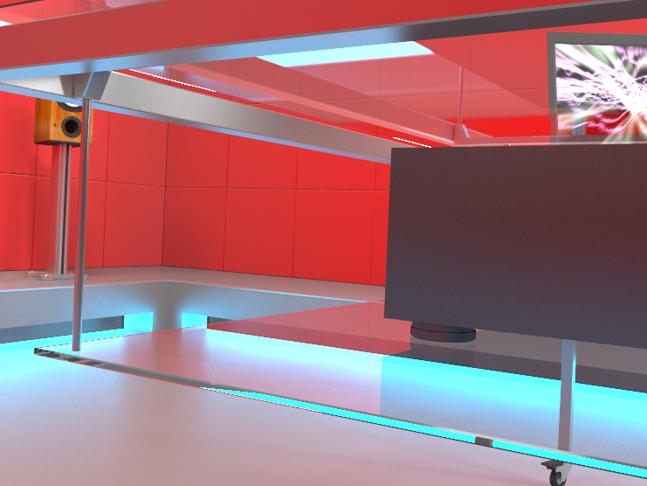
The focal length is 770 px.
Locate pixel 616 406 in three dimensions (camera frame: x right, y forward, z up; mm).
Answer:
(160, 433, -89)

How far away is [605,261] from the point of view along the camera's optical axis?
0.56m

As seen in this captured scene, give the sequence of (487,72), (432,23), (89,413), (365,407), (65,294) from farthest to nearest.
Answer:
1. (65,294)
2. (89,413)
3. (487,72)
4. (365,407)
5. (432,23)

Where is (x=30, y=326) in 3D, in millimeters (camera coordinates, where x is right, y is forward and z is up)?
(-1287, 3365, -366)

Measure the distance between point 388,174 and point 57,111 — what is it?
5.54 ft

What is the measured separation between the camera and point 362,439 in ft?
6.84

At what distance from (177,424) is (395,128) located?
147cm

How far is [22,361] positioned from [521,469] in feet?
6.21

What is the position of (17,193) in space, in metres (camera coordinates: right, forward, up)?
(-1.58, 3.95, 0.26)

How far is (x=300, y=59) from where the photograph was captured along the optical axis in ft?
1.74

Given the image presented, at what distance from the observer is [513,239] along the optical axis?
1.94 ft

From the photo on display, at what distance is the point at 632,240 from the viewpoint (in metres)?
0.55

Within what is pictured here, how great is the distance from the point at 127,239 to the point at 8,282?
1343 millimetres

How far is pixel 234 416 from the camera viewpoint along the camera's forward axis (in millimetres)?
2248

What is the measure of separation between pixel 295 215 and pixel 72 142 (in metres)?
1.34

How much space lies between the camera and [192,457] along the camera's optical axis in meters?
1.85

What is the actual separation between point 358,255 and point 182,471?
99.3 inches

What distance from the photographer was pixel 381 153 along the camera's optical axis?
0.91 m

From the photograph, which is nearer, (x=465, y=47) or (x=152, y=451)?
(x=465, y=47)

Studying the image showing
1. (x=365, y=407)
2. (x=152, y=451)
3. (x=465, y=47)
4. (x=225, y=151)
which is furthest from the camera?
(x=225, y=151)

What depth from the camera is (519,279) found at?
59 cm

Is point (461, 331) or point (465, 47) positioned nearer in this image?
point (465, 47)
